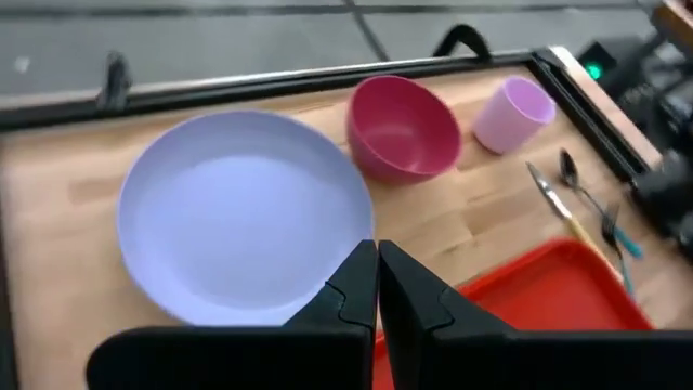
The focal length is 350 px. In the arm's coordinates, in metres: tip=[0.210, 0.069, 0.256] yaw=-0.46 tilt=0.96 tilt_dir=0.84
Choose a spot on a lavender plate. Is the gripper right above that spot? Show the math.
Lavender plate: at (246, 207)
Going straight down, the gripper lands at: (257, 362)
Error right in the image ≈ -0.033 m
Error up in the image ≈ 0.155 m
Image right, in the arm's axes = (cos(yaw), sin(yaw)) = (cos(-0.46), sin(-0.46)) = (0.896, -0.444)
Image up, in the arm's axes = (-sin(yaw), cos(yaw)) = (0.444, 0.896)
Move = error right × image right + error up × image up = -0.033 × (0.896, -0.444) + 0.155 × (0.444, 0.896) = (0.039, 0.154) m
Target = tip + move = (0.210, 0.069) + (0.039, 0.154) = (0.249, 0.223) m
Distance to move = √(0.039² + 0.154²) = 0.159 m
Lined up (within 0.02 m)? 0.159 ≥ 0.02, so no
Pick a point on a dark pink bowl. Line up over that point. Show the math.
Dark pink bowl: at (403, 130)
Going straight down, the gripper lands at: (257, 362)
Error right in the image ≈ 0.154 m
Error up in the image ≈ 0.297 m
Image right, in the arm's axes = (cos(yaw), sin(yaw)) = (cos(-0.46), sin(-0.46)) = (0.896, -0.444)
Image up, in the arm's axes = (-sin(yaw), cos(yaw)) = (0.444, 0.896)
Move = error right × image right + error up × image up = 0.154 × (0.896, -0.444) + 0.297 × (0.444, 0.896) = (0.270, 0.198) m
Target = tip + move = (0.210, 0.069) + (0.270, 0.198) = (0.480, 0.267) m
Distance to move = √(0.270² + 0.198²) = 0.335 m
Lined up before moving (within 0.02 m)? 0.335 ≥ 0.02, so no
